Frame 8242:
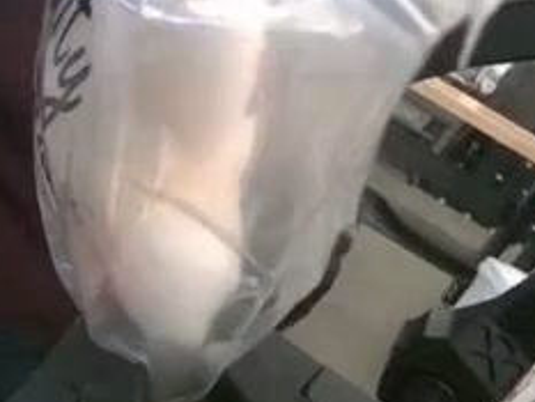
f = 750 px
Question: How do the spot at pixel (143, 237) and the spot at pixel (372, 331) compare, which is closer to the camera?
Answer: the spot at pixel (143, 237)

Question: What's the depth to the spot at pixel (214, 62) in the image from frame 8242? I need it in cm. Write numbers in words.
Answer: eight centimetres

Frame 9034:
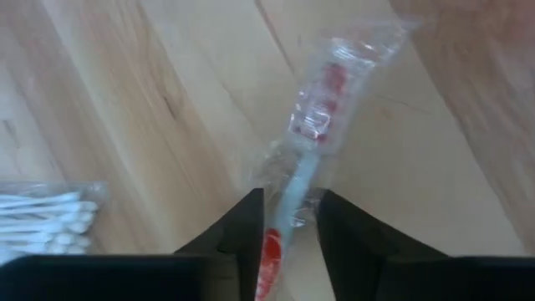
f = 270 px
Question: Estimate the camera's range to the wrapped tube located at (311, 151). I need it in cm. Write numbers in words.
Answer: eleven centimetres

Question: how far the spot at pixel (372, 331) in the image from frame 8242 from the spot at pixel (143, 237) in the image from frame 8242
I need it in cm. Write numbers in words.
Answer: three hundred thirty-six centimetres

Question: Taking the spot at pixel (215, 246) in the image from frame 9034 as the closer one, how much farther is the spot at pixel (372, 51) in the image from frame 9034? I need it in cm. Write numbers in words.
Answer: four centimetres

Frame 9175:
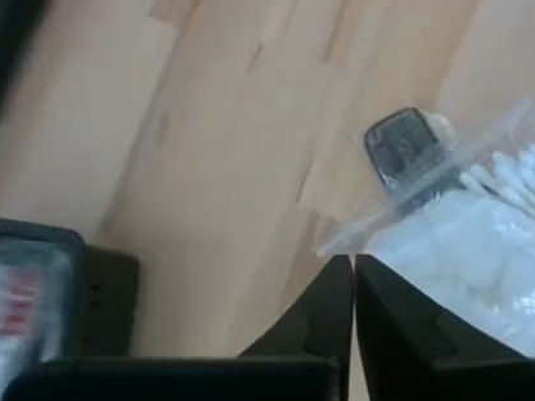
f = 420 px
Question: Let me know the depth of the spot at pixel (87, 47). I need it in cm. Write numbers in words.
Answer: twenty-four centimetres

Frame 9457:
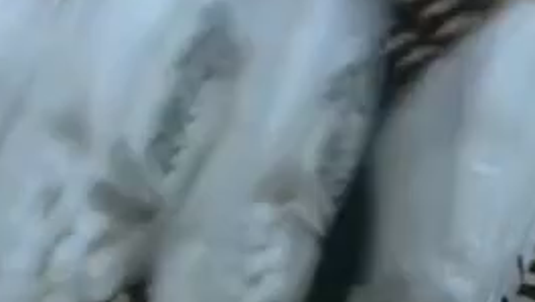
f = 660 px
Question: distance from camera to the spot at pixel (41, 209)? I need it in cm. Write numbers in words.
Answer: seventeen centimetres

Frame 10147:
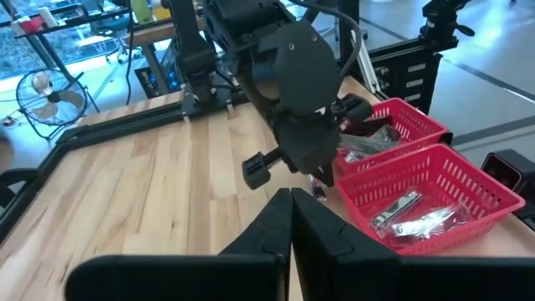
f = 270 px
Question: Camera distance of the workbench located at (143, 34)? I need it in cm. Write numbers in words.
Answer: one hundred seventy-three centimetres

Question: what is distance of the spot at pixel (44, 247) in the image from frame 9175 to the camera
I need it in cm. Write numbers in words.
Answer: nineteen centimetres

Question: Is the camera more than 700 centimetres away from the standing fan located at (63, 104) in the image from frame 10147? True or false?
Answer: false

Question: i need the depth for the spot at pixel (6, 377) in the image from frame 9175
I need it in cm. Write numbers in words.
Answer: seventeen centimetres

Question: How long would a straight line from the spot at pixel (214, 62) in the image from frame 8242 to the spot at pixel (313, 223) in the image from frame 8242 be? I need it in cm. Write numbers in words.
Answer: two centimetres

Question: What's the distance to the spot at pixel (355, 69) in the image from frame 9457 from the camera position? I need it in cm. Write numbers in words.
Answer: eighteen centimetres

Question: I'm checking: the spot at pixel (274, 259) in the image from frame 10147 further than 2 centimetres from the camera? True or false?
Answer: true

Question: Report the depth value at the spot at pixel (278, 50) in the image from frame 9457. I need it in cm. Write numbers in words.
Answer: eighteen centimetres

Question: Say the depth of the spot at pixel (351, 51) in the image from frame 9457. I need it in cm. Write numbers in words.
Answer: eighteen centimetres

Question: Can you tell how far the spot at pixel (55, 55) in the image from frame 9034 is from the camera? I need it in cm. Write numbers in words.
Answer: thirteen centimetres

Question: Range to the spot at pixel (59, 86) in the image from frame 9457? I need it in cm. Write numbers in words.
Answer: seventeen centimetres

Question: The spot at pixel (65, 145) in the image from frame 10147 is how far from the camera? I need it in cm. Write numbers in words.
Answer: sixty-five centimetres

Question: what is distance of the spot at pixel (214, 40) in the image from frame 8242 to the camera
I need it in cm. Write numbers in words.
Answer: eight centimetres

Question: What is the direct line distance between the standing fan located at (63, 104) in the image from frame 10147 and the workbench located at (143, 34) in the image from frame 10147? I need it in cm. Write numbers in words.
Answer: one hundred seventy-six centimetres

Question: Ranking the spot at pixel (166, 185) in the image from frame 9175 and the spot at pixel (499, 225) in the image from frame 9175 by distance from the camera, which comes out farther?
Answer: the spot at pixel (166, 185) in the image from frame 9175

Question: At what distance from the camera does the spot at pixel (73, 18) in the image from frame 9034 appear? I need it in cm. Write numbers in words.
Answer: thirteen centimetres

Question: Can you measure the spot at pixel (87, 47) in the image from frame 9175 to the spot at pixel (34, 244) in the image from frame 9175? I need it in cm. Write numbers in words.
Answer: twelve centimetres

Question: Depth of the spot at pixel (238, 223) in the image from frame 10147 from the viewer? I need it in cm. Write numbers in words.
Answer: thirty-eight centimetres

